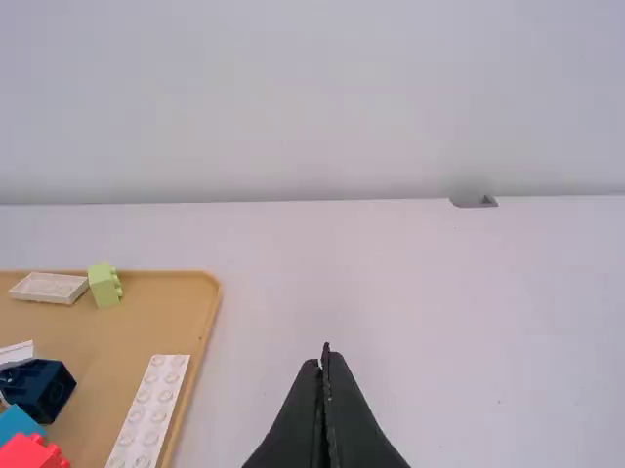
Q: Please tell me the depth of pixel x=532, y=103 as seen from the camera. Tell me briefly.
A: Somewhere near 53.1 centimetres.
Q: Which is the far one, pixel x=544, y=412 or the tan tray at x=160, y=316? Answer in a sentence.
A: The more distant is the tan tray at x=160, y=316.
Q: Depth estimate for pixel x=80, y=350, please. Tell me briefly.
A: About 32.7 centimetres from the camera.
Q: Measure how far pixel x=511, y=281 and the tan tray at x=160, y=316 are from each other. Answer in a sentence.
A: That's roughly 36.5 centimetres.
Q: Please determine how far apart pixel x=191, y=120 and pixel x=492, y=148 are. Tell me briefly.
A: Close to 43.7 centimetres.
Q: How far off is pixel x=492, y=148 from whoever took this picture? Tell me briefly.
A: 56.5 centimetres from the camera.
